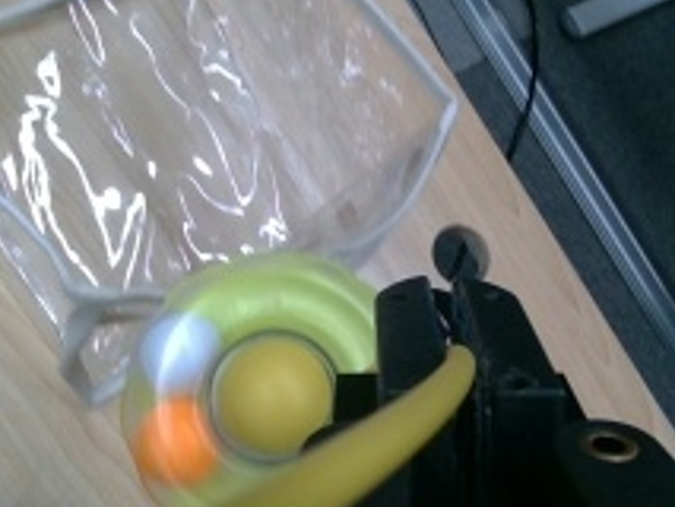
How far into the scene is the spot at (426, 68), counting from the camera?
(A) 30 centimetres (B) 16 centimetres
(A)
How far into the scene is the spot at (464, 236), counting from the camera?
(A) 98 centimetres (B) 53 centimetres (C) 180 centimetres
(B)
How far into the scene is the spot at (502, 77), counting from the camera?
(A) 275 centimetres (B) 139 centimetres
(B)
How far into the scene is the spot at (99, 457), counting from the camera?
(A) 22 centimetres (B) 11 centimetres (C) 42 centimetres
(C)
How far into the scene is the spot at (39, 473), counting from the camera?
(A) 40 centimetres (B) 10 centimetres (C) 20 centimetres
(A)
